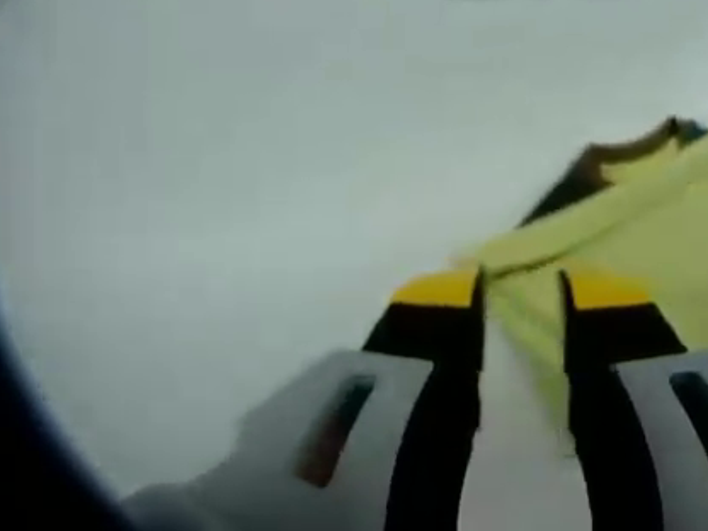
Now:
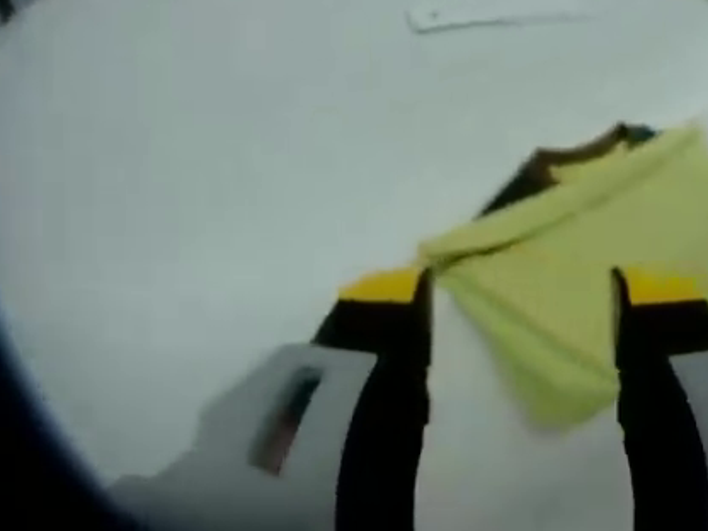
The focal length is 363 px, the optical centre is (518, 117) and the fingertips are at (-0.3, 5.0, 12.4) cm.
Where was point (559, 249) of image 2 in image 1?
[611, 260]
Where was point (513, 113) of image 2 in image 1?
[558, 98]
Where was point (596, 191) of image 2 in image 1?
[649, 195]
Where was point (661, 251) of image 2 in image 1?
out of view
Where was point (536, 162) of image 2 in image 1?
[588, 159]
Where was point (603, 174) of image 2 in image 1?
[655, 176]
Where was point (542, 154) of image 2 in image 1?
[593, 149]
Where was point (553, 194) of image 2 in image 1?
[607, 197]
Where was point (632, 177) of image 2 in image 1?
[684, 181]
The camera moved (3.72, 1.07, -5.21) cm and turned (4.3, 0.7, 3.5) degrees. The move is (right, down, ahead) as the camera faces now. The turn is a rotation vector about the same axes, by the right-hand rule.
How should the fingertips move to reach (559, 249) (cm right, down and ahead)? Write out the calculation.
Match in image 1: (611, 260)
Lens distortion: too large to triangulate
Depth ≈ 28.7 cm
Right of the camera ≈ 3.4 cm
Down from the camera ≈ 11.0 cm
Offset = (right, down, depth) - fingertips = (3.4, 11.0, 28.7) - (-0.3, 5.0, 12.4) = (3.7, 6.0, 16.3) cm
Would the fingertips close on that exact spot? no
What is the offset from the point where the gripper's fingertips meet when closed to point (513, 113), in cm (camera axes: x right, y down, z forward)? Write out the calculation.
Match in image 1: (558, 98)
Lens distortion: small
Corrected for the turn = (558, 98) rotated by (-4.3, -0.7, -3.5) degrees = (553, 123)
Parallax in x = 553 - 513 = 40 px
Pixels from centre = 553 - 518 = 35 px
Depth = (focal length × move right - pixels from centre × move ahead) / parallax = (363 × 3.72 - 35 × (-5.21)) / 40 = (1350.36 - (-182.35)) / 40 = 1532.71 / 40 = 38.3 cm
Right of the camera = (x - centre x) × depth / focal length = (513 - 518) × 38.3 / 363 = -0.5 cm
Down from the camera = (y - centre y) × depth / focal length = (113 - 117) × 38.3 / 363 = -0.4 cm
Offset = (right, down, depth) - fingertips = (-0.5, -0.4, 38.3) - (-0.3, 5.0, 12.4) = (-0.2, -5.4, 25.9) cm
Would the fingertips close on that exact spot? no
